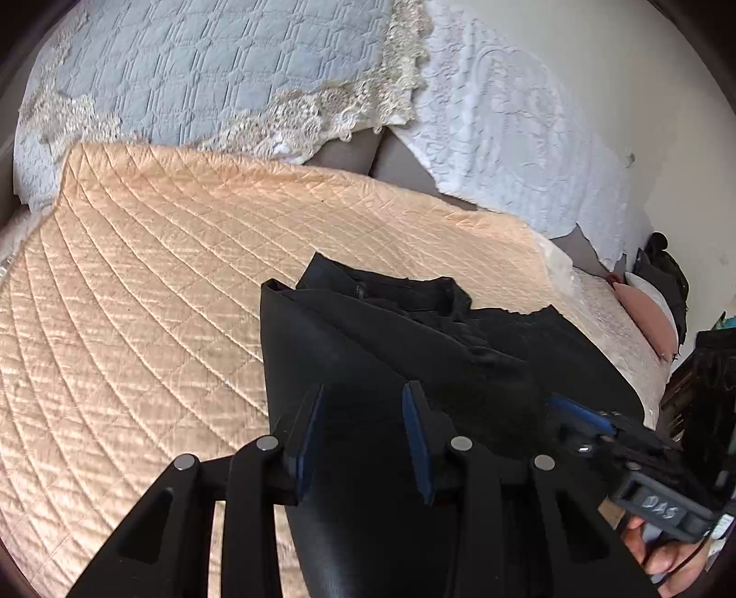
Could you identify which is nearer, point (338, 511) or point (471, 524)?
point (471, 524)

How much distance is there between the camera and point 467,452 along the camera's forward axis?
0.230 feet

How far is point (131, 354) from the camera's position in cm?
14.3

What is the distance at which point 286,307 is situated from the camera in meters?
0.170

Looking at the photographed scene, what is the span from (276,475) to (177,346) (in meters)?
0.144

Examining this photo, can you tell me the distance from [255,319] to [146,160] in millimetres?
289

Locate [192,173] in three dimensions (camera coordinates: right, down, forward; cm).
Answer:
(-23.0, -19.2, 29.3)

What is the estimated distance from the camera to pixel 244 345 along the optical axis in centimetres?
18.7

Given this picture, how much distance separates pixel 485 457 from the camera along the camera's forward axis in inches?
2.67

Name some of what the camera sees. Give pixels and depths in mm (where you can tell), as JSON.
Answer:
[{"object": "peach quilted bedspread", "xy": [138, 299], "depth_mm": 175}, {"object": "white textured cover", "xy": [505, 115], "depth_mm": 430}, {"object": "black garment", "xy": [413, 331], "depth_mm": 176}, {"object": "pink cushion", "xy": [643, 313]}]

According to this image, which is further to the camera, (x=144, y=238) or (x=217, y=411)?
(x=144, y=238)

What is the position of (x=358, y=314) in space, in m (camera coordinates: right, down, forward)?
(-0.004, -0.001, 0.175)

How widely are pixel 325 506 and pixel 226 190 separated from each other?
1.251 ft

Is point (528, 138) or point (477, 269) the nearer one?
point (477, 269)

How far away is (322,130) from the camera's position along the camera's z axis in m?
0.346

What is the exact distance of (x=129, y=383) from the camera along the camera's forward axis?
5.10 inches

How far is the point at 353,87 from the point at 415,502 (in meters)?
0.487

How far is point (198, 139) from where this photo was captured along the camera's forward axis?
0.936 feet
